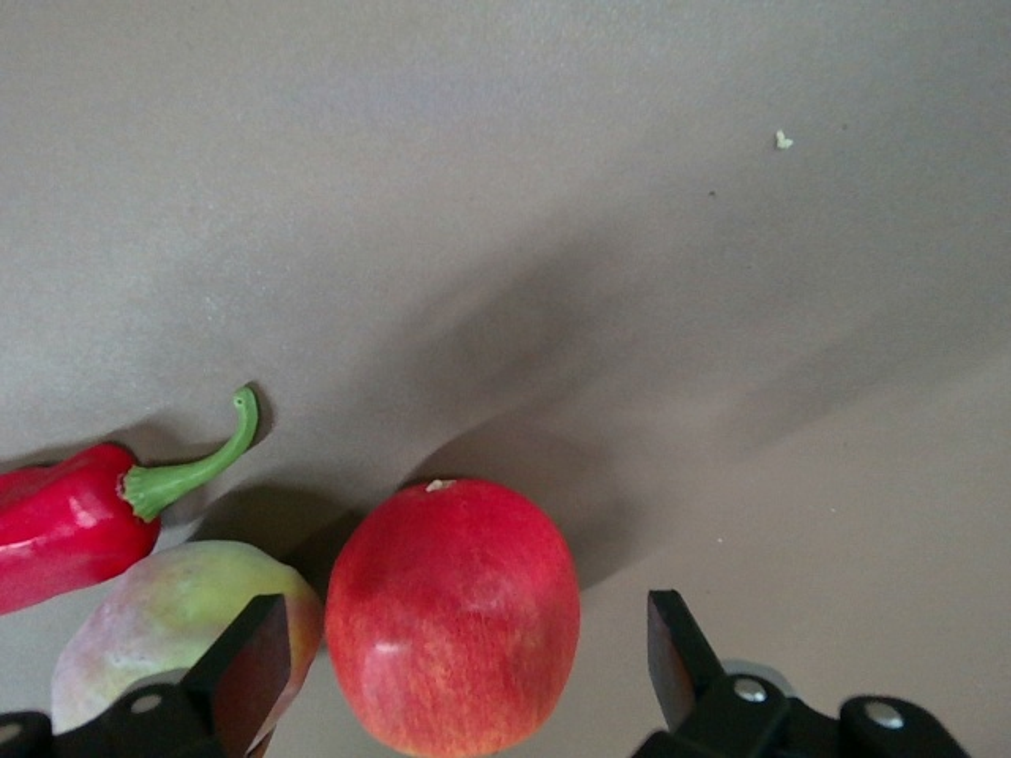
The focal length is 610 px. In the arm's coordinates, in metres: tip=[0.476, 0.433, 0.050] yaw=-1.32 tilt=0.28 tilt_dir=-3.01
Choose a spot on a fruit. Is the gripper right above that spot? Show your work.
Fruit: at (454, 592)
Going straight down, the gripper lands at: (469, 604)
Offset right in the image ~ -0.004 m
Offset up in the image ~ 0.010 m
Image right, in the arm's axes = (cos(yaw), sin(yaw)) = (cos(-1.32), sin(-1.32)) = (0.248, -0.969)
Image up, in the arm's axes = (-sin(yaw), cos(yaw)) = (0.969, 0.248)
Move = offset right * image right + offset up * image up = -0.004 * (0.248, -0.969) + 0.010 * (0.969, 0.248) = (0.009, 0.006) m
Target = tip + move = (0.476, 0.433) + (0.009, 0.006) = (0.485, 0.439) m
Length of the move = sqrt(0.009**2 + 0.006**2) = 0.011 m
Lined up (within 0.02 m)? 0.011 < 0.02, so yes
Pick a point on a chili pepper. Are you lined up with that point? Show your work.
Chili pepper: at (79, 517)
Going straight down, the gripper lands at: (469, 604)
Offset right in the image ~ -0.119 m
Offset up in the image ~ 0.011 m
Image right, in the arm's axes = (cos(yaw), sin(yaw)) = (cos(-1.32), sin(-1.32)) = (0.248, -0.969)
Image up, in the arm's axes = (-sin(yaw), cos(yaw)) = (0.969, 0.248)
Move = offset right * image right + offset up * image up = -0.119 * (0.248, -0.969) + 0.011 * (0.969, 0.248) = (-0.019, 0.118) m
Target = tip + move = (0.476, 0.433) + (-0.019, 0.118) = (0.457, 0.551) m
Length of the move = sqrt((-0.019)**2 + 0.118**2) = 0.120 m
Lined up (within 0.02 m)? 0.120 >= 0.02, so no
